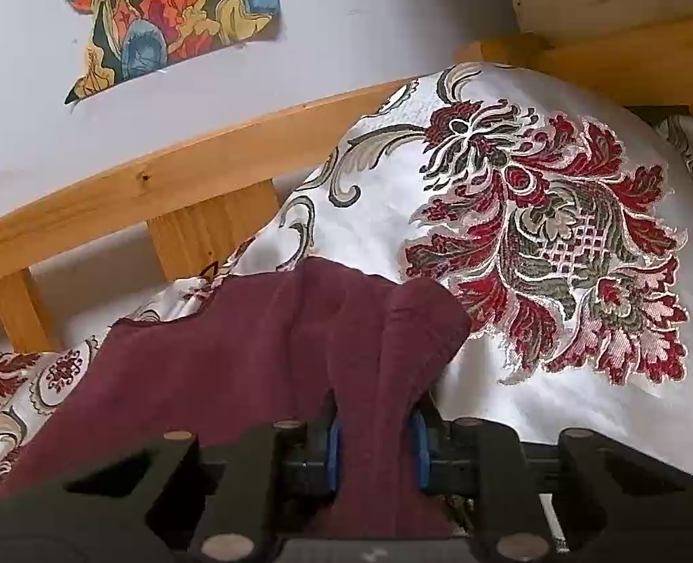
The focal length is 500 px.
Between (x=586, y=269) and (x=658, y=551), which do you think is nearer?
(x=658, y=551)

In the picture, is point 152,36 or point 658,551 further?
point 152,36

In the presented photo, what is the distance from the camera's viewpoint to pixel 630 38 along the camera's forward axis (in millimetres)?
271

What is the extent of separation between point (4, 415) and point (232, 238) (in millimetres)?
254

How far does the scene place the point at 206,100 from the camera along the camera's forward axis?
1.509ft

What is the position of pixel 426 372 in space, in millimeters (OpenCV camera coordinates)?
(20, 22, 122)

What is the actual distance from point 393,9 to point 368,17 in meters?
0.028

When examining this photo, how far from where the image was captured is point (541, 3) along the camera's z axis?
385 mm

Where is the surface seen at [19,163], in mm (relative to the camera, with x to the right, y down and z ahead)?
(-351, -125, 445)

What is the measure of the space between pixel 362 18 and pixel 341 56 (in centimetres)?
4.6

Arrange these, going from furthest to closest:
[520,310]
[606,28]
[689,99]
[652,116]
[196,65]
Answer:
[196,65], [606,28], [652,116], [689,99], [520,310]

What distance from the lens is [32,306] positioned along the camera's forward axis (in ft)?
1.385

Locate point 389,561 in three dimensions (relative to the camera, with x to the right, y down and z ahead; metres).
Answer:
(0.005, 0.035, 0.056)

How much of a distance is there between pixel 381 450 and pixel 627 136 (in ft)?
0.787

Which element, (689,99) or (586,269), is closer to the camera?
(586,269)

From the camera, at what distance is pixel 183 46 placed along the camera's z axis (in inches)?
17.48

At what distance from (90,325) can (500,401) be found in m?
0.412

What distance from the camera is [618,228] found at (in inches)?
8.37

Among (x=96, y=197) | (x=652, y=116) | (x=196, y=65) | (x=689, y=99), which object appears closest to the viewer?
(x=689, y=99)

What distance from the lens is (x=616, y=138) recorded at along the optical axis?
24.5 cm

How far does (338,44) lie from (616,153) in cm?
31.9

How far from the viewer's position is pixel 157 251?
16.77 inches

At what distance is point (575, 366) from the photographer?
0.182m
